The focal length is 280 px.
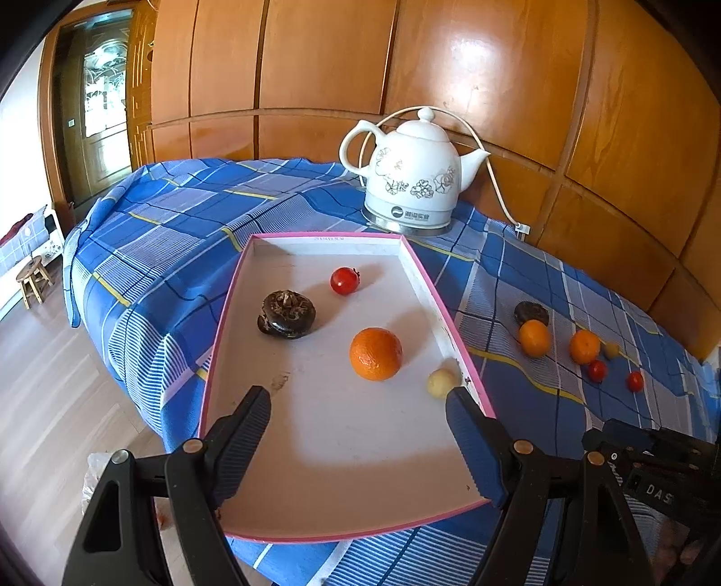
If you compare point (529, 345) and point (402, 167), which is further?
point (402, 167)

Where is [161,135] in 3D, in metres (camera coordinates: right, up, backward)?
(-0.852, 0.775, -0.779)

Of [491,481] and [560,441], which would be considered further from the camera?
[560,441]

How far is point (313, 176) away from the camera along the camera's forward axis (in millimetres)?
574

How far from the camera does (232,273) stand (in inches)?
10.71

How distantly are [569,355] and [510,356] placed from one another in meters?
0.107

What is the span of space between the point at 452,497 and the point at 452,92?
0.613m

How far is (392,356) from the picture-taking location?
191 millimetres

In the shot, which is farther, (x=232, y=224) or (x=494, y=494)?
(x=232, y=224)

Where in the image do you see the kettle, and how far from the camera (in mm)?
[412,180], 348 mm

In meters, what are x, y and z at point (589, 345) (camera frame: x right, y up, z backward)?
(0.264, -0.036, -0.234)

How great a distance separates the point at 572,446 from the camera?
17.1 centimetres

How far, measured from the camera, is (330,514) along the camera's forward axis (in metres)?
0.134

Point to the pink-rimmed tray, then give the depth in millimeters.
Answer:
[455,334], 220 millimeters

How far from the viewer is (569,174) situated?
14.53 inches

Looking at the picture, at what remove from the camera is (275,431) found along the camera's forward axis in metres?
0.170

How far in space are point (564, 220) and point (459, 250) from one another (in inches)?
11.79

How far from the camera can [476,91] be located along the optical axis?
36.3cm

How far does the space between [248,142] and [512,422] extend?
0.888m
